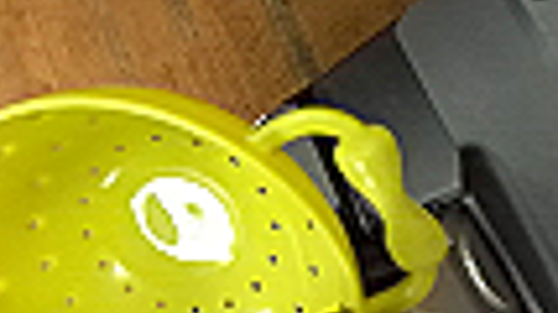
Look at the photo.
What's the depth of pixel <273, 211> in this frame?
I'd say 15.9 centimetres.

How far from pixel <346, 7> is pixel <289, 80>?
Around 20.9 centimetres.

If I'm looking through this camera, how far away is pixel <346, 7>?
Pixel <346, 7> sits about 91.0 centimetres away.

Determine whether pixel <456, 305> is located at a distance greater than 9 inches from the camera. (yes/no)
yes

